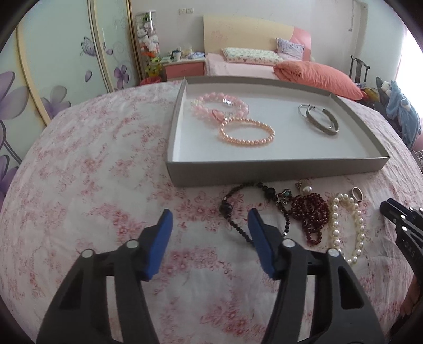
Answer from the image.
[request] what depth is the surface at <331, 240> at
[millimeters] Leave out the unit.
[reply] 111
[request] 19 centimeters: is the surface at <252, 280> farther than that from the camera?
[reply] No.
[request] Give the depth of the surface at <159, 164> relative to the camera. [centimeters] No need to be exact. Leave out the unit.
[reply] 17
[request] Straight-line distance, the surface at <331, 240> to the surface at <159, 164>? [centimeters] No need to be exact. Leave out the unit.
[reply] 19
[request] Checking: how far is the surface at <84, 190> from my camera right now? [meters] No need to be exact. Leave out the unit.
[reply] 0.15
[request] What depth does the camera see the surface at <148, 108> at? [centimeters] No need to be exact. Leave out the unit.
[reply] 25
